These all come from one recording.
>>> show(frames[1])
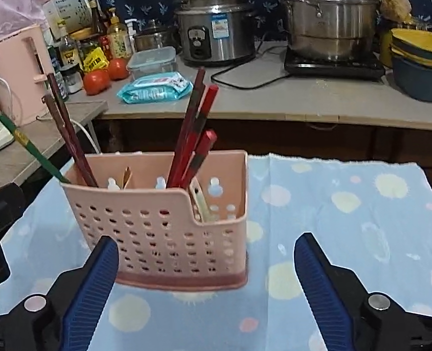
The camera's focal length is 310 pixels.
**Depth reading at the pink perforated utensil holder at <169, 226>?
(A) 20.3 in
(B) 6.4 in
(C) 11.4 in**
C

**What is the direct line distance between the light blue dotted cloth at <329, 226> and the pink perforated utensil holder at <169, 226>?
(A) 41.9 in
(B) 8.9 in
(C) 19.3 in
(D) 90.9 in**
B

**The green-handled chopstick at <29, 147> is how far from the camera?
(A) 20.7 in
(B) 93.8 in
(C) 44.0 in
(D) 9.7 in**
D

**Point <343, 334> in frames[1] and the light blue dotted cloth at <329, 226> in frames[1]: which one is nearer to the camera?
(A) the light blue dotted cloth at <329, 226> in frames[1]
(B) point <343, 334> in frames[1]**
B

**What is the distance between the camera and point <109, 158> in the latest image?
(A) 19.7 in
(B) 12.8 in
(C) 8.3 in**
B

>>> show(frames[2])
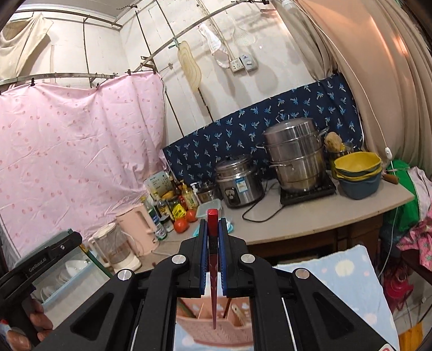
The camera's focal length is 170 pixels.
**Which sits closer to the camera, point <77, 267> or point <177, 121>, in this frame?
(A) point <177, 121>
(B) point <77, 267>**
B

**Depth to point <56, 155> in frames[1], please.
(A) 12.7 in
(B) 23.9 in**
B

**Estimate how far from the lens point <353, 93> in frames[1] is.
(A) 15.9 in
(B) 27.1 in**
B

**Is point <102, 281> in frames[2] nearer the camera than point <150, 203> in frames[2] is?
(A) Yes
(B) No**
A

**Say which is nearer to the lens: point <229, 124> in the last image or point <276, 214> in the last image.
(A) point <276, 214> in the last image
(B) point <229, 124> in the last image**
A

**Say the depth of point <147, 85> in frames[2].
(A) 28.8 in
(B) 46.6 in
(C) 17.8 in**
B

